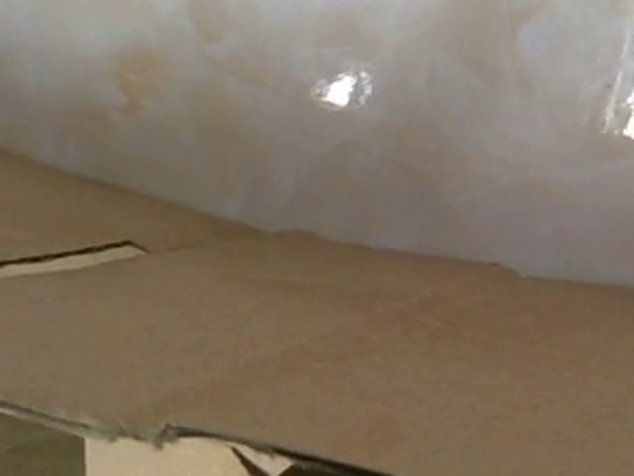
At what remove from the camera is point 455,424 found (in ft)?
0.25

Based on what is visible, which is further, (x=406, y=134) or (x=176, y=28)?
(x=176, y=28)

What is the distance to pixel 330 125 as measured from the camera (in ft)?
0.49

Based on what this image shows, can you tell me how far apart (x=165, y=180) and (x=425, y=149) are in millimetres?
59

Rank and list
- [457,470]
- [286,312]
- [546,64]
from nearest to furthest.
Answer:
1. [457,470]
2. [286,312]
3. [546,64]

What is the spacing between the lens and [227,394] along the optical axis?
3.09 inches

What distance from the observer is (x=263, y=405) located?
0.253 feet

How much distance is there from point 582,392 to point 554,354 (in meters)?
0.01

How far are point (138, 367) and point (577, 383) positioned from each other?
4.6 centimetres

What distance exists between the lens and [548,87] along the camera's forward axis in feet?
0.42

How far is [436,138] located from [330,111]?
21 millimetres

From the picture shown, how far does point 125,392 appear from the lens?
0.08m

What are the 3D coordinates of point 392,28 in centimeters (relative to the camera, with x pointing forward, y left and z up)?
(14.0, -1.3, 3.5)

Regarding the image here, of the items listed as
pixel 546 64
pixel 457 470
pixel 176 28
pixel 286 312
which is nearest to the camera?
pixel 457 470

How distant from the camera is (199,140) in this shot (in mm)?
168

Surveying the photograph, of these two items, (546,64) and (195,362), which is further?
(546,64)

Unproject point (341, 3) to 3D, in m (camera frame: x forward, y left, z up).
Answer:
(0.144, -0.004, 0.040)

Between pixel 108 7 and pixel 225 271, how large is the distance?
0.249 ft

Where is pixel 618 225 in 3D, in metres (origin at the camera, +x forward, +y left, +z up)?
(0.125, -0.047, 0.002)

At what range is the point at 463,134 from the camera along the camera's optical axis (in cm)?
13.7

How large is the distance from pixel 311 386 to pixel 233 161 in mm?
88

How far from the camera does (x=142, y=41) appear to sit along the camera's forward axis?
170mm

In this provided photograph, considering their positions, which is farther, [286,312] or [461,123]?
[461,123]
